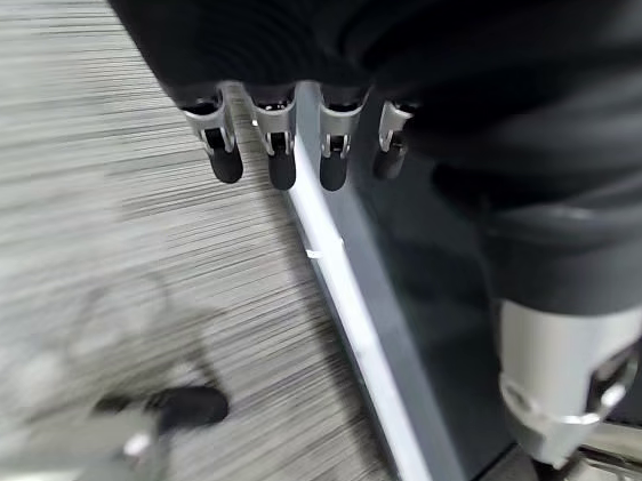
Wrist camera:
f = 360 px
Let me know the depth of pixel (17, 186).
0.489 meters or so.

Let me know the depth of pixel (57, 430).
0.450 meters or so.

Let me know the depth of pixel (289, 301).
0.591 meters or so.

